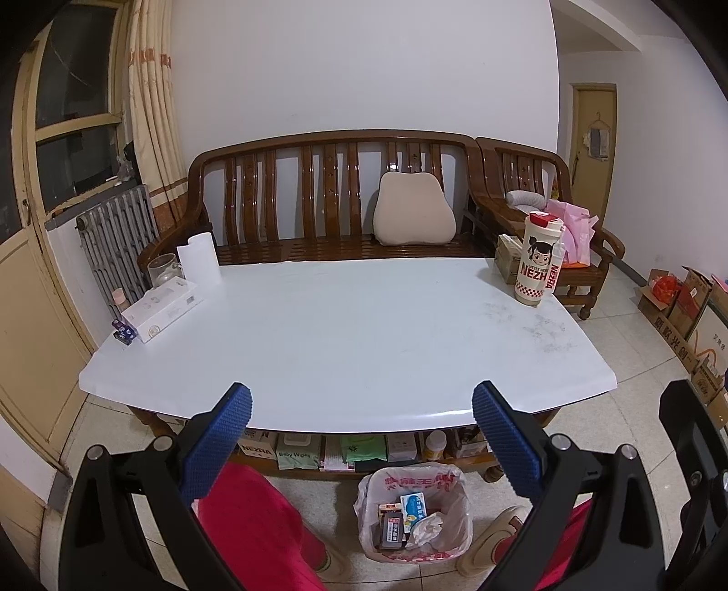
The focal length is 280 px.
> Is the distance from the camera to the white table at (346, 328) smaller than the distance from the camera to the beige cushion at (414, 209)? Return a boolean.
True
> If I'm looking through this camera, how far away is the dark box at (392, 530)? Round it. Use a full sentence.
The estimated depth of the dark box at (392, 530) from the camera is 52 cm.
> Give me the range from the camera to the cream tumbler at (537, 259). Round it. Use a full sentence.
The cream tumbler at (537, 259) lies at roughly 47 cm from the camera.
> Compare the depth of the wooden bench at (328, 200) and the white box at (162, 309). Which is farther? Use a full sentence.
In this photo, of the wooden bench at (328, 200) and the white box at (162, 309), the more distant one is the wooden bench.
> depth from camera for the paper towel roll at (199, 260)
Round it. Use a full sentence.
Judging by eye, the paper towel roll at (199, 260) is 58 cm from the camera.
> what depth is the blue-and-white carton at (413, 505) at
Round it. Use a full sentence.
The photo places the blue-and-white carton at (413, 505) at a depth of 58 cm.
> Which has the larger depth value, the spot at pixel (200, 449) or the spot at pixel (373, 516)? Use a full sentence.
Of the two, the spot at pixel (200, 449) and the spot at pixel (373, 516), the farther is the spot at pixel (373, 516).
> Compare the depth of the spot at pixel (188, 110) and the spot at pixel (185, 396). Which is farther? Use a full sentence.
Of the spot at pixel (188, 110) and the spot at pixel (185, 396), the camera is farther from the spot at pixel (188, 110).
